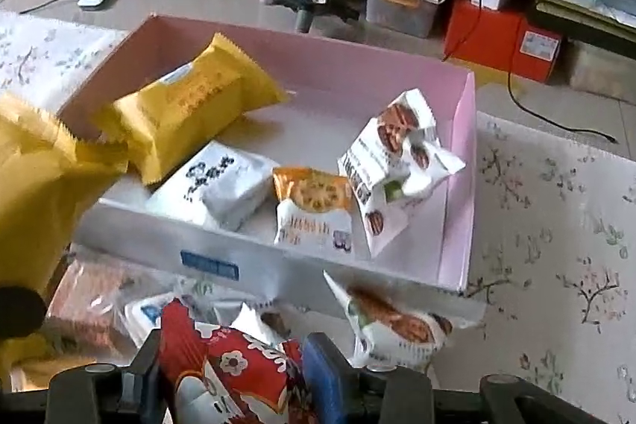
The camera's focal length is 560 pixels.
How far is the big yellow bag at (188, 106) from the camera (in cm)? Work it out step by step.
True size ≈ 5.1 cm
Opposite edges: (167, 74), (211, 139)
Apparent size = √((211 − 167)² + (139 − 74)²) = 78 px
Distance = focal length × true size ÷ apparent size = 560 × 5.1 ÷ 78 = 36.6 cm
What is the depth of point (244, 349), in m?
0.116
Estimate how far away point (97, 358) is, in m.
0.265
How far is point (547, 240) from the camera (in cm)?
31.8
